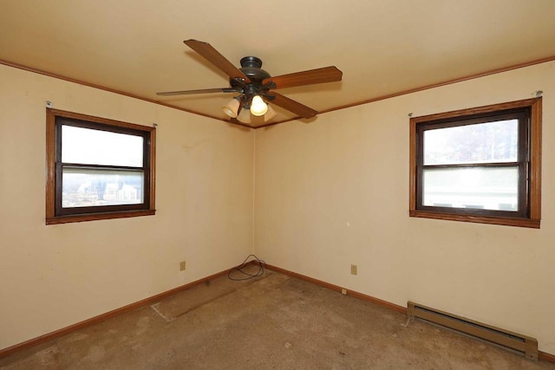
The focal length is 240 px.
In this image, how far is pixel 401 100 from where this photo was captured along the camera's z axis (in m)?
2.59

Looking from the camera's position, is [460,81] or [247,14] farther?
[460,81]

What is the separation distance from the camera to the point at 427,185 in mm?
2516

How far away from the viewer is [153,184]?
9.30 ft

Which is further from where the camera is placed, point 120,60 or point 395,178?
point 395,178

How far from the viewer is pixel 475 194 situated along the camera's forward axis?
88.2 inches

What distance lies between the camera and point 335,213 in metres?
3.13

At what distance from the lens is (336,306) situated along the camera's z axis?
273 cm

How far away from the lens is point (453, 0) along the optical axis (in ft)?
4.32

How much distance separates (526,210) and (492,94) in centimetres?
105

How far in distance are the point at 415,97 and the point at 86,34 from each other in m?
2.92

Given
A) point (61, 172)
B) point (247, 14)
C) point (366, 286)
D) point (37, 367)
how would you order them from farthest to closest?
1. point (366, 286)
2. point (61, 172)
3. point (37, 367)
4. point (247, 14)

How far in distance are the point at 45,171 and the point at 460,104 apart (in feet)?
12.8

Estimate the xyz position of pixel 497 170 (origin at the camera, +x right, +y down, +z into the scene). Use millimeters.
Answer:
(1995, -134, 2139)

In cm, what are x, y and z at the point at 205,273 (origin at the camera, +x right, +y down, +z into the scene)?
(-103, 127, 339)

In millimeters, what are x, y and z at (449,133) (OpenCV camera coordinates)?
(1742, -527, 2385)

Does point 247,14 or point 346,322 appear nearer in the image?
point 247,14

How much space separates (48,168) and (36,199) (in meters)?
0.29

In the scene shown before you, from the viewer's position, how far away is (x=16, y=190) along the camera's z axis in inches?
79.0

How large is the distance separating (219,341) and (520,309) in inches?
103

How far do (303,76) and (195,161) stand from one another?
7.34 feet

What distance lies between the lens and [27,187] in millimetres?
2049

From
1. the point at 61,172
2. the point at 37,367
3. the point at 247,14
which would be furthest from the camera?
the point at 61,172
